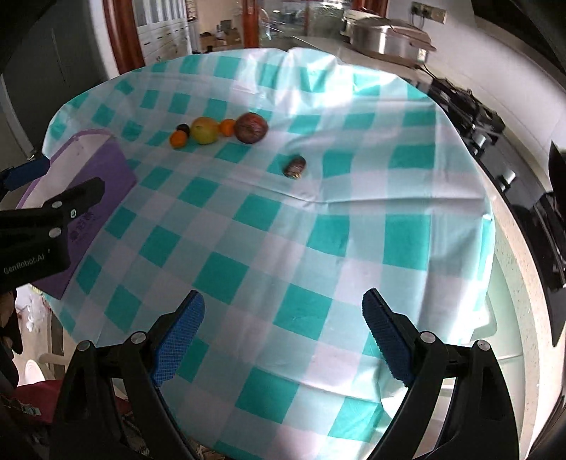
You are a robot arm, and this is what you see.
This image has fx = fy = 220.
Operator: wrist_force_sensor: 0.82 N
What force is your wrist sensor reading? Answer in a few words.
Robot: 0.82 N
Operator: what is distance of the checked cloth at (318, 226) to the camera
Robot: 29.6 cm.
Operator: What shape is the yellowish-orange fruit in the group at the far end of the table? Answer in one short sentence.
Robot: It is round, like a ball.
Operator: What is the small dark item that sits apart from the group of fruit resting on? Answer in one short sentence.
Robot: It is resting on the teal and white checked cloth.
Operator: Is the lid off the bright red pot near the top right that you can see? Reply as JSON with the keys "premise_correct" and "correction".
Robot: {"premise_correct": false, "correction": "The pot near the top right is silver, not bright red."}
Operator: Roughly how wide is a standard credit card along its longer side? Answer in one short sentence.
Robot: A standard credit card is about 8.6 centimetres along its longer side.
